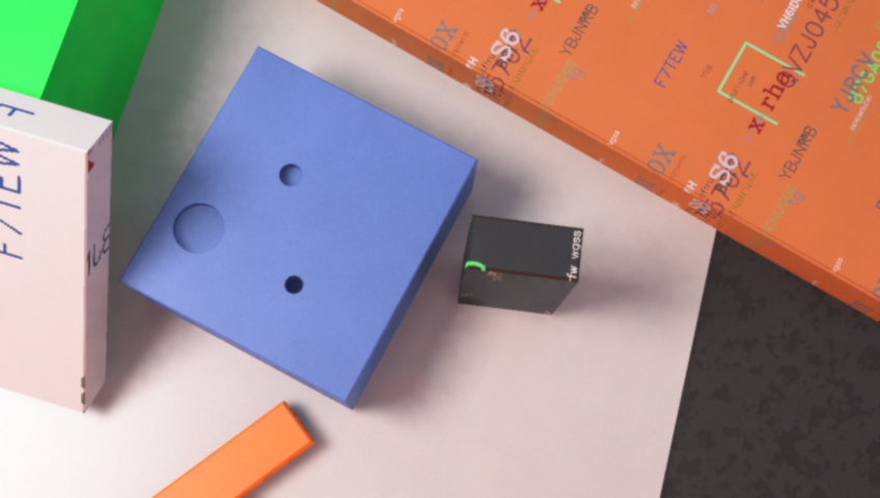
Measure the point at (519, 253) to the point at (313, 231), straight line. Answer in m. 0.07 meters.
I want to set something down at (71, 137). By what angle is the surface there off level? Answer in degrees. 40 degrees.
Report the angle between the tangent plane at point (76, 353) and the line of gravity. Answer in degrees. 40 degrees.
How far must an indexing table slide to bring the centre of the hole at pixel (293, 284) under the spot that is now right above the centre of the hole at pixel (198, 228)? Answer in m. 0.03 meters.
